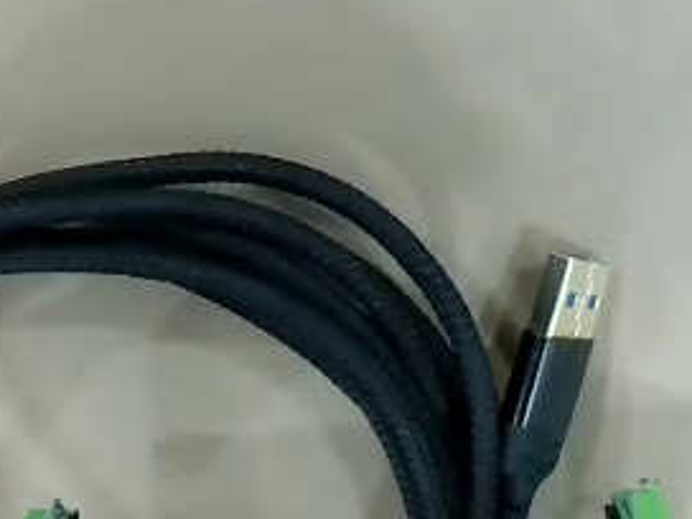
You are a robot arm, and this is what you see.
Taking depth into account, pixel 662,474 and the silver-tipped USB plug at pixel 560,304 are 1.6 inches apart.
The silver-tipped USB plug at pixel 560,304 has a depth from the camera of 5.3 inches.
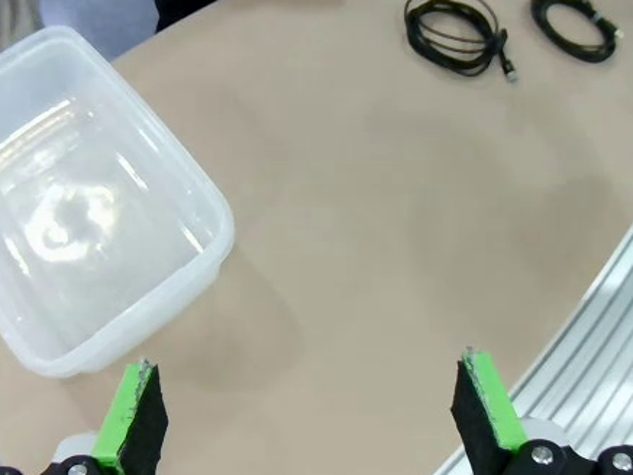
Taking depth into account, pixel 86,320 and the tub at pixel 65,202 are 5.3 inches apart.
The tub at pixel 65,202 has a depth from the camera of 20.3 inches.
